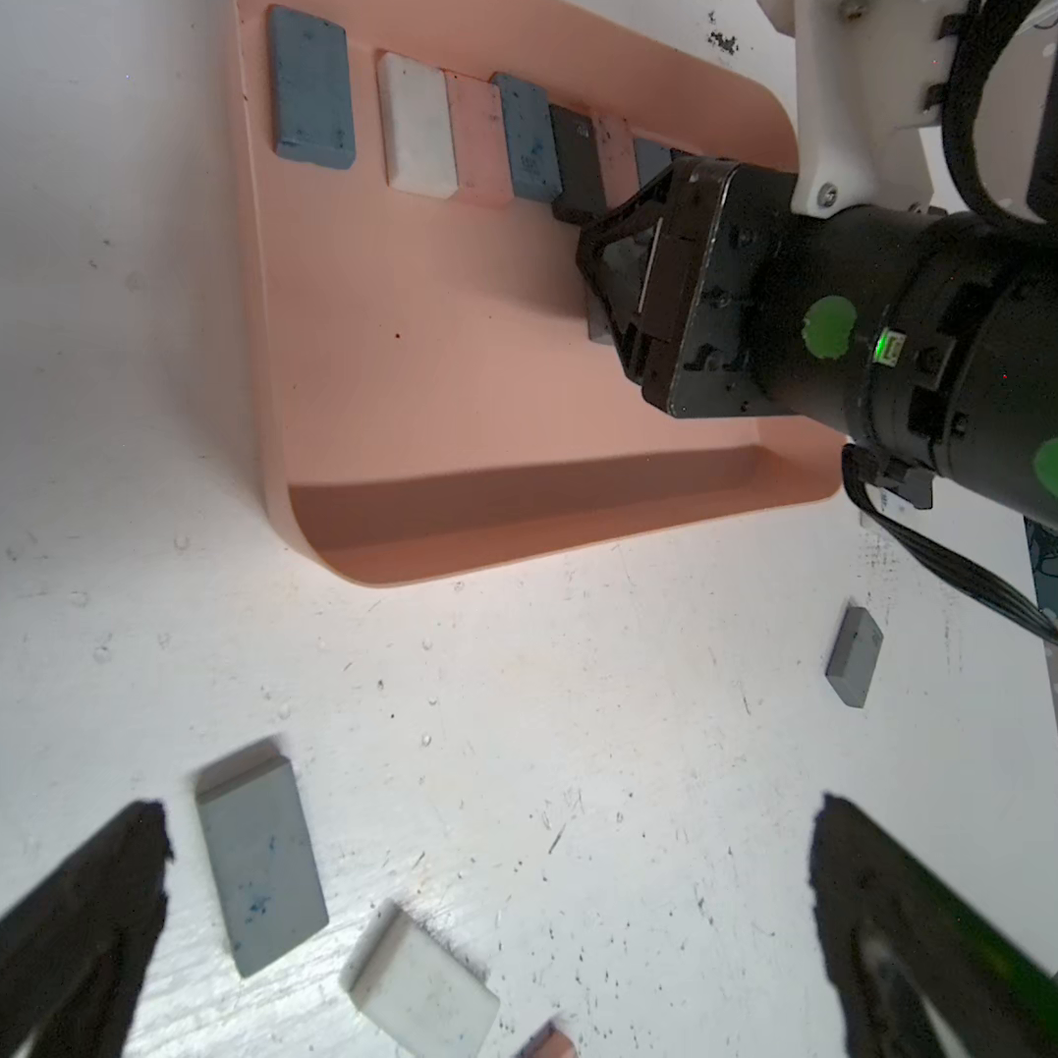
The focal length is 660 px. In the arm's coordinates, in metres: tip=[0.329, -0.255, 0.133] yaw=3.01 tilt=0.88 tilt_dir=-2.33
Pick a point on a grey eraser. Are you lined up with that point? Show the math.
Grey eraser: at (260, 864)
Spot straight below the gripper: (244, 719)
Gap right in the picture ≈ 0.005 m
Gap up in the picture ≈ -0.035 m
Picture right, in the arm's axes = (cos(yaw), sin(yaw)) = (cos(3.01), sin(3.01)) = (-0.991, 0.131)
Picture up, in the arm's axes = (-sin(yaw), cos(yaw)) = (-0.131, -0.991)
Move = gap right × picture right + gap up × picture up = 0.005 × (-0.991, 0.131) + (-0.035) × (-0.131, -0.991) = (0.000, 0.035) m
Target = tip + move = (0.329, -0.255) + (0.000, 0.035) = (0.329, -0.220) m
Length of the move = √(0.000² + 0.035²) = 0.035 m
Lined up (within 0.02 m)? 0.035 ≥ 0.02, so no
